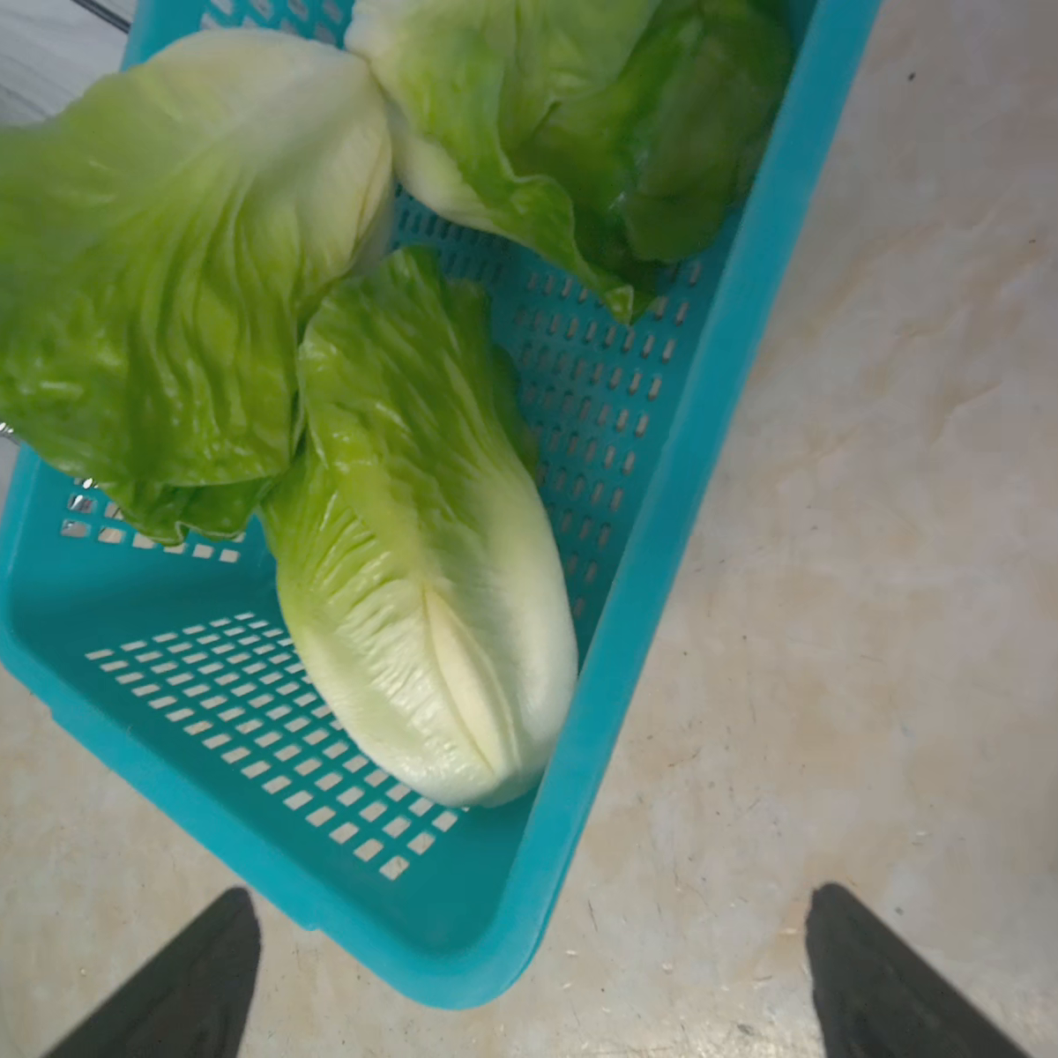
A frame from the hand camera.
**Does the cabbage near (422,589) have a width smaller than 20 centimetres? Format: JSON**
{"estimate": true}

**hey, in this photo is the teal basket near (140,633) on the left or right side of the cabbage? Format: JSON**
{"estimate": "left"}

